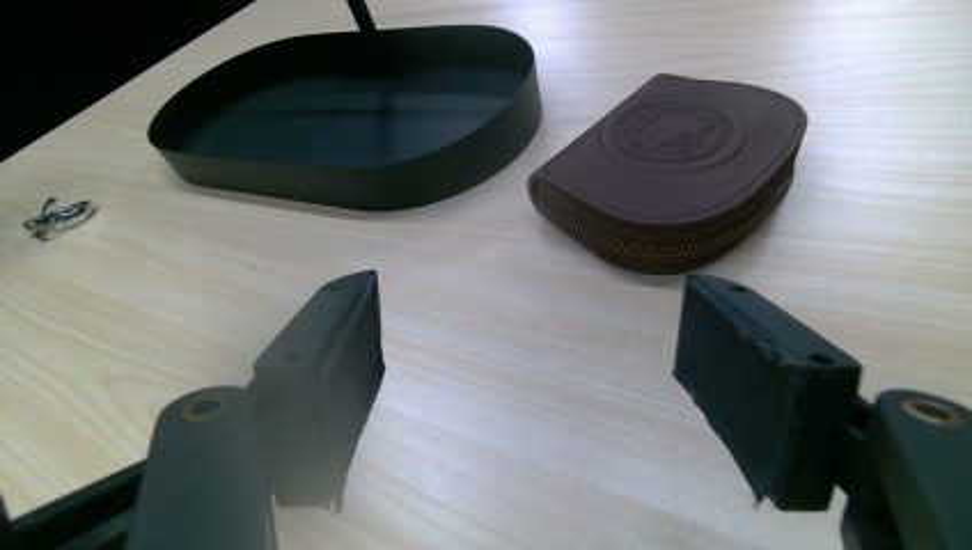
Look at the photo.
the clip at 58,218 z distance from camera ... 34.9 cm.
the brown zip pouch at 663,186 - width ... 10.7 cm.
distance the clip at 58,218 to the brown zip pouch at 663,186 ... 40.2 cm.
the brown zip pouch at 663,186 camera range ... 19.1 cm.
